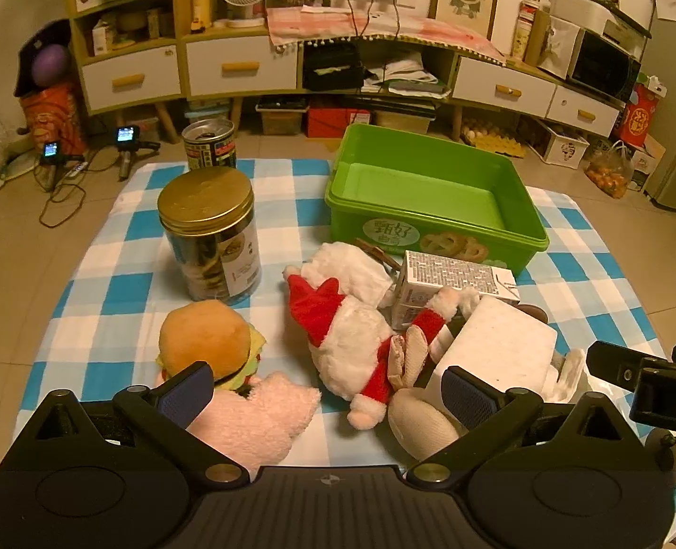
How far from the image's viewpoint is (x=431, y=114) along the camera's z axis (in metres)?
1.153

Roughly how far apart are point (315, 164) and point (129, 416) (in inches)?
18.56

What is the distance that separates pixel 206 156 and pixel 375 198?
231 millimetres

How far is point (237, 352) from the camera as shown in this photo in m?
0.226

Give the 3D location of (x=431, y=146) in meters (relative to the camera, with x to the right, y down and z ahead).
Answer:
(0.134, -0.185, 0.473)

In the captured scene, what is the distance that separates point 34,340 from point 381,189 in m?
0.795

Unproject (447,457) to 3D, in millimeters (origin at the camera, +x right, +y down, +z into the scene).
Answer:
(23, 38, 64)

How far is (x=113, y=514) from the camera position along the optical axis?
39 millimetres

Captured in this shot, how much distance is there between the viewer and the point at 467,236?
348mm

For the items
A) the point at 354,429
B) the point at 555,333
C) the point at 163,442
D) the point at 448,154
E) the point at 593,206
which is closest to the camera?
the point at 163,442

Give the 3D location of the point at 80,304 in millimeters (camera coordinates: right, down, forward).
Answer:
(-275, 30, 305)

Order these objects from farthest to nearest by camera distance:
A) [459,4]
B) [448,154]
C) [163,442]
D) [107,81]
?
[459,4] > [107,81] > [448,154] > [163,442]

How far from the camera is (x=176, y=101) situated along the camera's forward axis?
1.039 m

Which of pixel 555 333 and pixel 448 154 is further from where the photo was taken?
pixel 448 154

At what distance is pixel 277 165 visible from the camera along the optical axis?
494mm

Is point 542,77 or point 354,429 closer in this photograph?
point 354,429

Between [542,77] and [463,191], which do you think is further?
[542,77]

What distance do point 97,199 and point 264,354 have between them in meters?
0.971

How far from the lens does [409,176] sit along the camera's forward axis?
0.502 metres

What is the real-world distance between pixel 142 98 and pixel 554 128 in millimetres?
1653

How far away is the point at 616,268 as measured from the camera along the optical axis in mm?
424

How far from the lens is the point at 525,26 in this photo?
3.537 ft

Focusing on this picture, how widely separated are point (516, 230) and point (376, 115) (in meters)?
0.937
